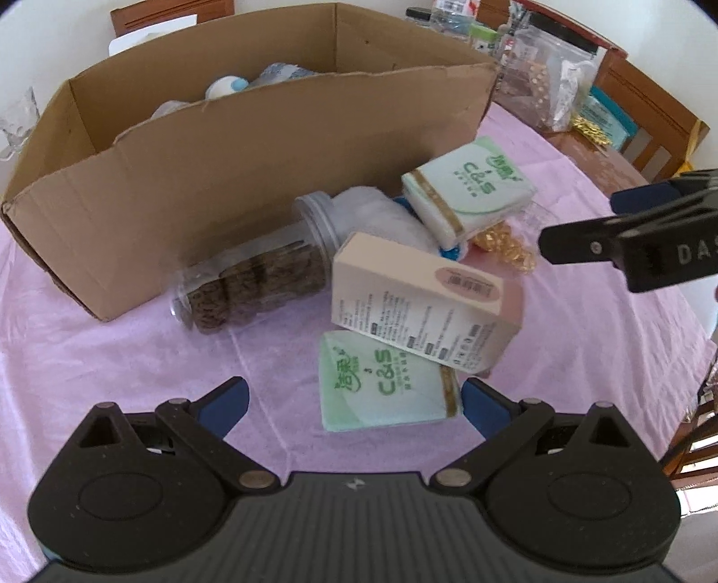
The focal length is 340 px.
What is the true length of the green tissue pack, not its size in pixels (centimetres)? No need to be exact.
Roughly 6 centimeters
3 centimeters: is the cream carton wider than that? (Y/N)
Y
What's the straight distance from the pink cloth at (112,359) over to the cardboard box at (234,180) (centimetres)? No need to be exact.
Roughly 12 centimeters
